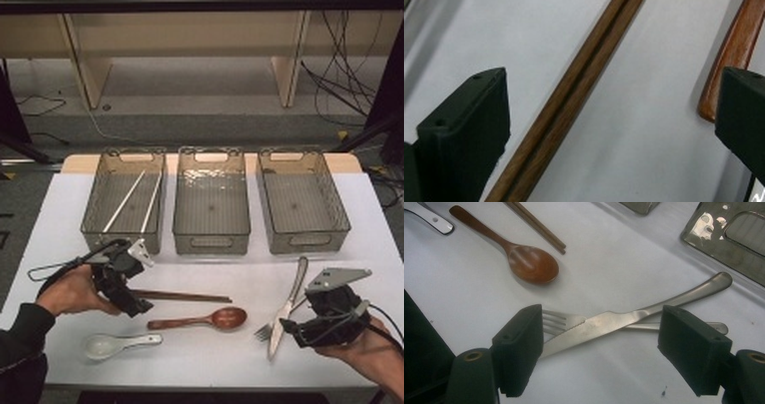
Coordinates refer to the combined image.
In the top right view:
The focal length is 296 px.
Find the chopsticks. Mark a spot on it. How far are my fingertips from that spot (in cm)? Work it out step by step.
Where the fingertips would meet: at (614, 83), depth ≈ 11.4 cm
Chopsticks: at (594, 57), depth ≈ 14.4 cm
Forward = object depth - fingertip depth = 14.4 - 11.4 = 3.0 cm
Right of the fingertips ≈ -0.7 cm
Down from the fingertips ≈ -1.1 cm
Total distance = sqrt(forward^2 + right^2 + down^2) = sqrt(3.0^2 + (-0.7)^2 + (-1.1)^2) = 3.3 cm
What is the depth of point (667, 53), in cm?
14.5
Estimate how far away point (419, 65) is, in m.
0.148
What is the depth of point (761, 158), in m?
0.079
